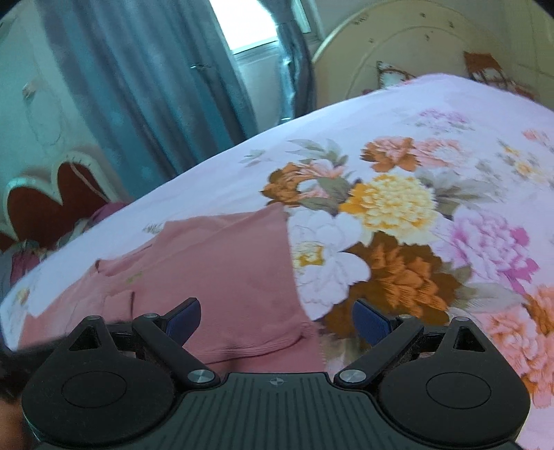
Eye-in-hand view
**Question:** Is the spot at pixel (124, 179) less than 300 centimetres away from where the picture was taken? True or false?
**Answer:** true

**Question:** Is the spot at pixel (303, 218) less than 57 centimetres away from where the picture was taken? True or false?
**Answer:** true

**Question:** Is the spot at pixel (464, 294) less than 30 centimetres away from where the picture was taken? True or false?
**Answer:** true

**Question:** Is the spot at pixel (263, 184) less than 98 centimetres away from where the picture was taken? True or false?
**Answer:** true

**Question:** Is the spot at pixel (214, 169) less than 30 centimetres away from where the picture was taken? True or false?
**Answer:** false

